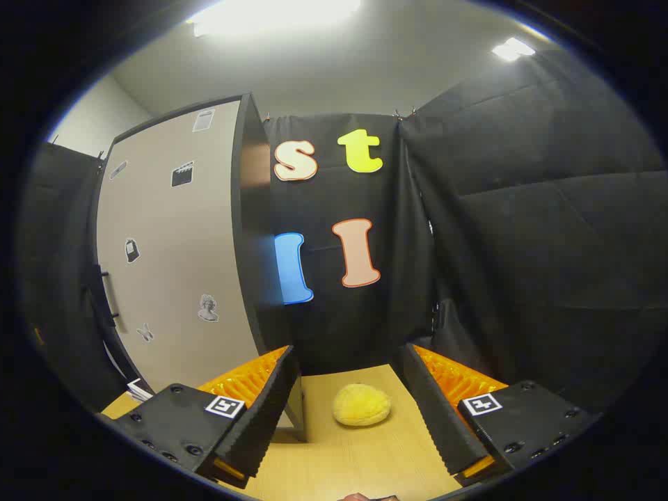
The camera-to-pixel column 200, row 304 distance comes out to 31.7cm.
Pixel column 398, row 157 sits 98.1cm from the camera.
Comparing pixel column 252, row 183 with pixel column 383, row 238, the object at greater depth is pixel column 383, row 238.
